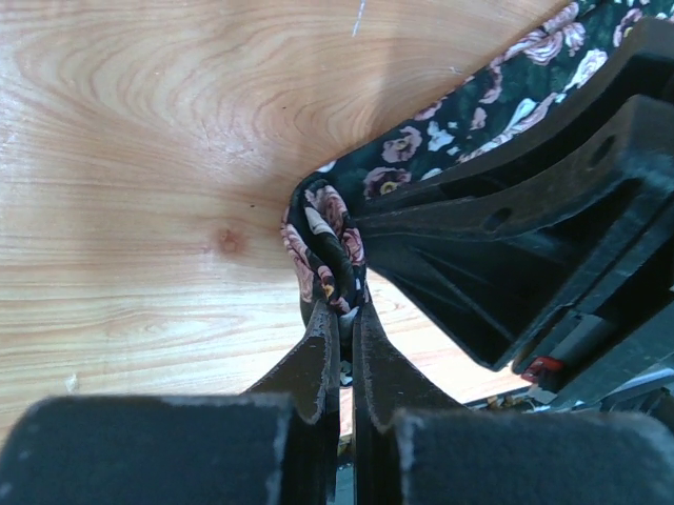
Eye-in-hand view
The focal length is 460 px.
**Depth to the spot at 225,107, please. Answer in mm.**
161

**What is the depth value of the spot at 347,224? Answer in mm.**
157

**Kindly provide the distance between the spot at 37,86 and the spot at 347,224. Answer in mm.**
100

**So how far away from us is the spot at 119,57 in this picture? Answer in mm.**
140

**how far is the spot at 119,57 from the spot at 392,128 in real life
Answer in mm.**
104

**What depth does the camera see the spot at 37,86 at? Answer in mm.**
133

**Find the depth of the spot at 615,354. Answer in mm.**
111

